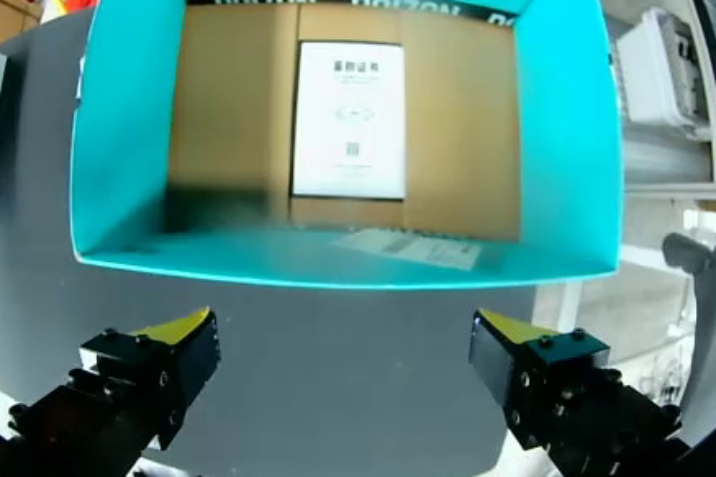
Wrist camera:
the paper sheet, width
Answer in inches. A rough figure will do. 4 in
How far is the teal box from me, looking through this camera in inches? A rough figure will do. 9 in
